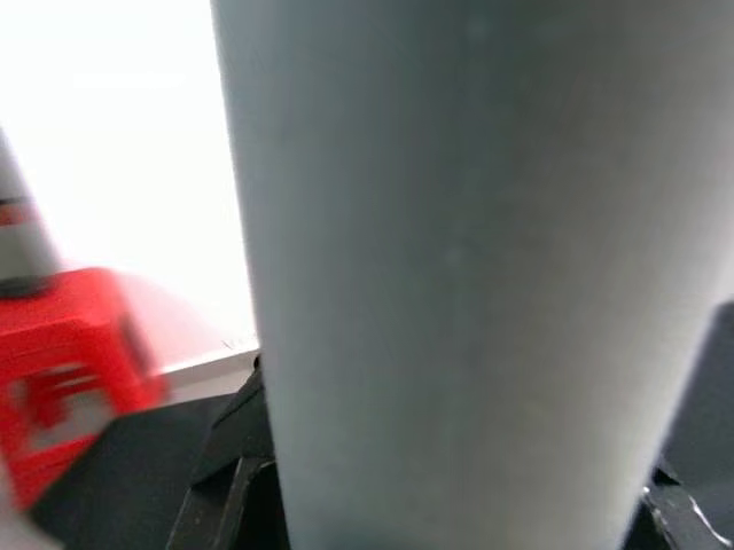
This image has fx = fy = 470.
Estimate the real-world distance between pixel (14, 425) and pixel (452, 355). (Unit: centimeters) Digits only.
104.1
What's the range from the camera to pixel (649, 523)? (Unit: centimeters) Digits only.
6.3
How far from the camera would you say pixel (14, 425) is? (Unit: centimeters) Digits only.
82.4
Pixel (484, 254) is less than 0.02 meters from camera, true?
no
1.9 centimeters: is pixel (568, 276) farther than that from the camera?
yes
